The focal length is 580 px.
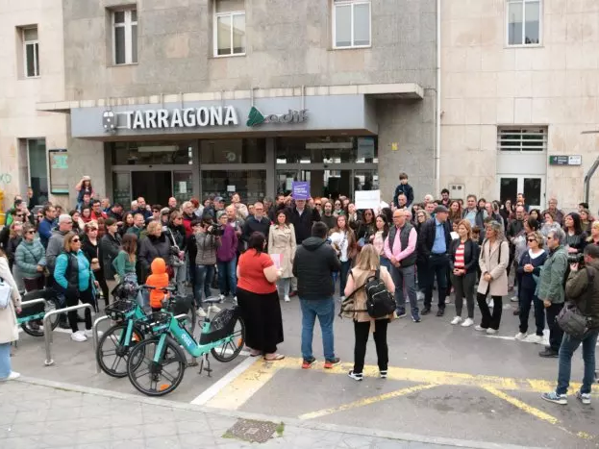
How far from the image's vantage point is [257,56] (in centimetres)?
1755

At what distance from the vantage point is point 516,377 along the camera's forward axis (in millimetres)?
7187

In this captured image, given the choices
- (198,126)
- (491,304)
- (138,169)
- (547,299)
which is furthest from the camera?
(138,169)

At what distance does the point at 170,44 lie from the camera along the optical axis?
18.4 meters

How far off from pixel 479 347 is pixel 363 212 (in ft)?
15.4

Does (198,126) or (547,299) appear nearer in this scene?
(547,299)

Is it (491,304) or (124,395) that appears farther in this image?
(491,304)

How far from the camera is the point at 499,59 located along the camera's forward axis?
52.5 ft

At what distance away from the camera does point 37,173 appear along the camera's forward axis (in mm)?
21804

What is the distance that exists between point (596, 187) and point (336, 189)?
732cm

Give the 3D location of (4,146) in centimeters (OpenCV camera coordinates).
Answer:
(-1093, -289, 2169)

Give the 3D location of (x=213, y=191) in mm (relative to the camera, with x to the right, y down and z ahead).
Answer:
(-2877, -1100, 19539)

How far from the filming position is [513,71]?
1589cm

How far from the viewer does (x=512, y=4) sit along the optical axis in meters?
16.0

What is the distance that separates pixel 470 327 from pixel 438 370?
2246 mm

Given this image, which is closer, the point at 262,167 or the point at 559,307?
the point at 559,307

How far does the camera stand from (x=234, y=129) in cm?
1655

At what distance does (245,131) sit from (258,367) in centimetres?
996

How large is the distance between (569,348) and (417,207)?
5.65 metres

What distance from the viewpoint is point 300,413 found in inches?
244

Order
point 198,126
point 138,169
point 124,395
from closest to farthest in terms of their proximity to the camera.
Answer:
point 124,395 → point 198,126 → point 138,169

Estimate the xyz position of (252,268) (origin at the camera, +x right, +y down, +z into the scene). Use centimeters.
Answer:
(-62, 58, 762)

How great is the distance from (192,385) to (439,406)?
293 cm
